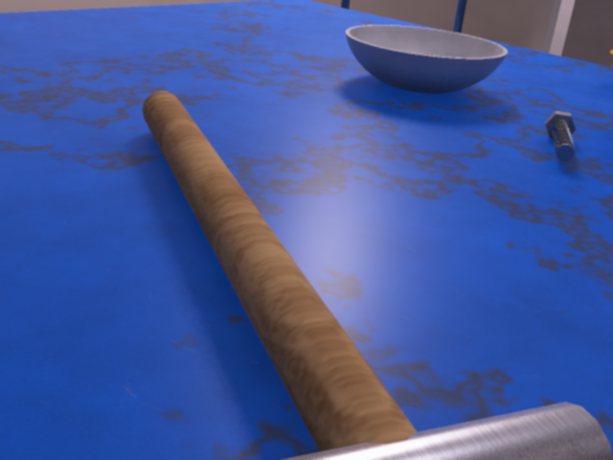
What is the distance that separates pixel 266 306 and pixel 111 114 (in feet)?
0.928

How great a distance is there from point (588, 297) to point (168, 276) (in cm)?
17.8

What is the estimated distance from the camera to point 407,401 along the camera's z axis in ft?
0.735

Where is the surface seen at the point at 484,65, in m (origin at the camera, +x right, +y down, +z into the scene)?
(0.145, -0.134, 0.568)

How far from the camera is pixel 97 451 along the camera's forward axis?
0.628 ft

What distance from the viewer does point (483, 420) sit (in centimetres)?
18.2

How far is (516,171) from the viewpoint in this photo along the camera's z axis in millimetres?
439

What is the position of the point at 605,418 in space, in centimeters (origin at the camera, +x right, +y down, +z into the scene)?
(9.7, 6.1, 22.6)

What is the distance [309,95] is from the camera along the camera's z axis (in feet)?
1.834

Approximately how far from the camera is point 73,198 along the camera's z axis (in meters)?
0.339

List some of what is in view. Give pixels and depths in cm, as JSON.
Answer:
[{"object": "bowl", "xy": [420, 66], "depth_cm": 55.8}]

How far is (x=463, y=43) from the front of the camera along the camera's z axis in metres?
0.662

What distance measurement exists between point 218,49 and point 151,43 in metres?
0.065

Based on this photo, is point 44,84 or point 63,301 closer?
point 63,301

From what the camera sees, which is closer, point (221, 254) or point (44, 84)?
point (221, 254)

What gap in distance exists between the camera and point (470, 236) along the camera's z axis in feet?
1.126

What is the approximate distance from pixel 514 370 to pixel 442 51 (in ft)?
1.586
